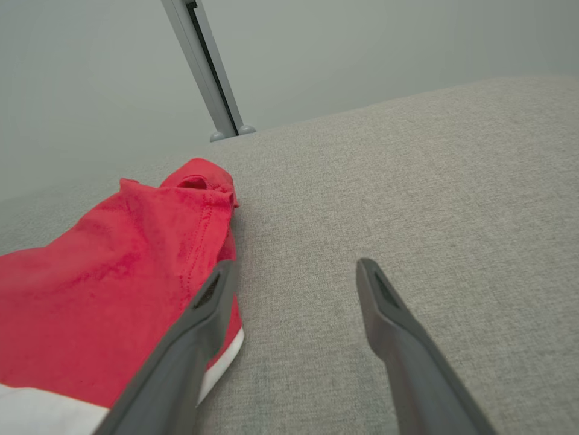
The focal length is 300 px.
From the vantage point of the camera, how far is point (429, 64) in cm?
60.4

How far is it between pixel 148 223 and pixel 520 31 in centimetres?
75.8

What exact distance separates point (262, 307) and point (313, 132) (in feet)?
0.704

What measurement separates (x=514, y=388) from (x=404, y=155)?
0.178 metres

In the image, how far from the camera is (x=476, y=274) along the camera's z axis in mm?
151

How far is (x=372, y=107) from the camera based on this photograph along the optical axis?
34.9cm

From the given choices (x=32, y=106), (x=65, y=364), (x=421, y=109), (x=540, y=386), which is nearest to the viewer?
(x=540, y=386)

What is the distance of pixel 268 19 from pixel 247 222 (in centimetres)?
49.0

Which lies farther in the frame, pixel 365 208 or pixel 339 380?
pixel 365 208

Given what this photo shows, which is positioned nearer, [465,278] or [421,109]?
[465,278]

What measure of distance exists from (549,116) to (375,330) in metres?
0.284

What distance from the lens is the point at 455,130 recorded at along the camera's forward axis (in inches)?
10.31

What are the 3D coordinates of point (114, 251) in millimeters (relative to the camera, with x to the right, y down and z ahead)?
(-109, 21, 185)

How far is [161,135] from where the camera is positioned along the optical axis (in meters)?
0.686

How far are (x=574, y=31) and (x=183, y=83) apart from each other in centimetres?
79.6

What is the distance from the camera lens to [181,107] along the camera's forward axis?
2.126 ft

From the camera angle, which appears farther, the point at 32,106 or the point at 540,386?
the point at 32,106

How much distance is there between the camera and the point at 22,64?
56.8cm

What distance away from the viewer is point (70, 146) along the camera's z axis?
0.689 meters

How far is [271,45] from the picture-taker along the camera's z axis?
1.882 ft

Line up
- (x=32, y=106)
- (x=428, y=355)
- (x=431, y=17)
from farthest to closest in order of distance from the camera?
(x=32, y=106) > (x=431, y=17) > (x=428, y=355)

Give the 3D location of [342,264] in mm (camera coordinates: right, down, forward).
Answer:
(30, 28, 174)

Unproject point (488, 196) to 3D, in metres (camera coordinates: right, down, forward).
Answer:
(0.128, -0.014, 0.191)
